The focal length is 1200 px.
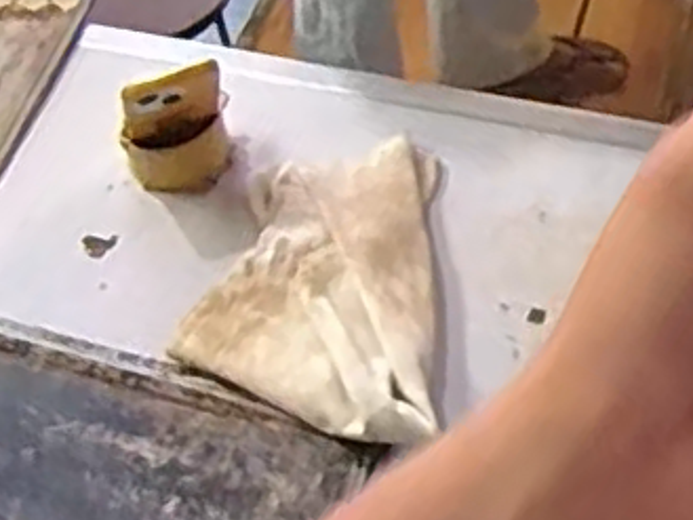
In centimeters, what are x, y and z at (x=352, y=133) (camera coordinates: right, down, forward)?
(0.4, -11.9, 112.1)

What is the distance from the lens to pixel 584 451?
0.310 meters

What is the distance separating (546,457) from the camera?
1.037 feet

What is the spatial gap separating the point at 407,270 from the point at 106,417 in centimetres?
25.1

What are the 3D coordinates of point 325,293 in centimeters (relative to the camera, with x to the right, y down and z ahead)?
(-1.8, 2.5, 93.0)

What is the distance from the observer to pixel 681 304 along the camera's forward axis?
291mm

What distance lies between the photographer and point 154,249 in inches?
40.41

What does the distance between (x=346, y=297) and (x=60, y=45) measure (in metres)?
0.458

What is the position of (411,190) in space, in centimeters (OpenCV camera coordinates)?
(5.1, -5.8, 98.6)

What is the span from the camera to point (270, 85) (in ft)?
3.623

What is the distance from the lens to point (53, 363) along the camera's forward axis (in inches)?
36.72

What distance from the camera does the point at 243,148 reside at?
1.079m

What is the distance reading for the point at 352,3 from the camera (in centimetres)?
155.6

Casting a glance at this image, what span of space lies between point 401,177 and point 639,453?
704mm

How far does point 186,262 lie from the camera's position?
1026 mm
